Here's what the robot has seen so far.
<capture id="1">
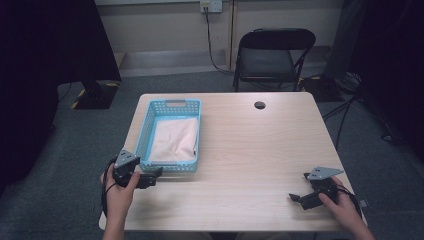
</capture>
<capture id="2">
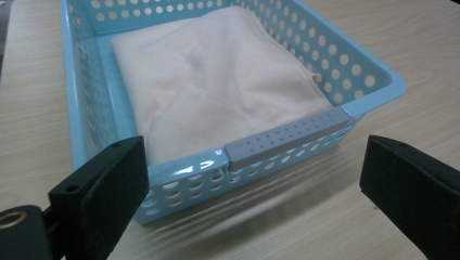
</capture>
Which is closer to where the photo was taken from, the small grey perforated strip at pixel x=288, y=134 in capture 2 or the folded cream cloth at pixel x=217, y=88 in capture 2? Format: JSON {"estimate": "small grey perforated strip"}
